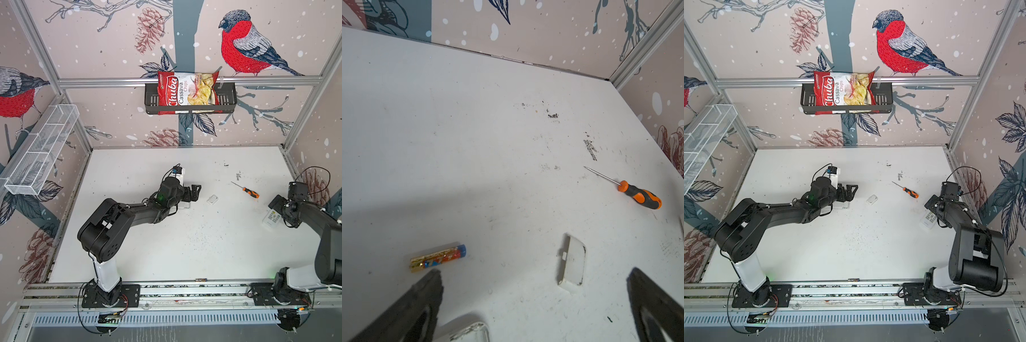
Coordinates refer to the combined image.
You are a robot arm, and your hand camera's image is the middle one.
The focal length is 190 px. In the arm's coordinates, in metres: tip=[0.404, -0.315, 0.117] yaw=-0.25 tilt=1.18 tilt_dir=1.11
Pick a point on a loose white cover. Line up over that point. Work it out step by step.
Loose white cover: at (571, 262)
Going straight down, the gripper lands at: (478, 301)
Gap right in the picture ≈ 0.095 m
Gap up in the picture ≈ 0.036 m
Picture right, in the arm's axes = (cos(yaw), sin(yaw)) = (cos(-0.25), sin(-0.25)) = (0.969, -0.247)
Picture up, in the arm's axes = (-sin(yaw), cos(yaw)) = (0.247, 0.969)
Move = gap right × picture right + gap up × picture up = 0.095 × (0.969, -0.247) + 0.036 × (0.247, 0.969) = (0.101, 0.011) m
Target = tip + move = (0.404, -0.315) + (0.101, 0.011) = (0.505, -0.304) m
Distance to move = √(0.101² + 0.011²) = 0.102 m
Already lined up (within 0.02 m)? 0.102 ≥ 0.02, so no
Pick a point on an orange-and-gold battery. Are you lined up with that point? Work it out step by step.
Orange-and-gold battery: at (438, 261)
Going straight down, the gripper lands at: (478, 301)
Gap right in the picture ≈ -0.040 m
Gap up in the picture ≈ 0.025 m
Picture right, in the arm's axes = (cos(yaw), sin(yaw)) = (cos(-0.25), sin(-0.25)) = (0.969, -0.247)
Picture up, in the arm's axes = (-sin(yaw), cos(yaw)) = (0.247, 0.969)
Move = gap right × picture right + gap up × picture up = -0.040 × (0.969, -0.247) + 0.025 × (0.247, 0.969) = (-0.033, 0.034) m
Target = tip + move = (0.404, -0.315) + (-0.033, 0.034) = (0.371, -0.281) m
Distance to move = √((-0.033)² + 0.034²) = 0.047 m
Lined up (within 0.02 m)? 0.047 ≥ 0.02, so no
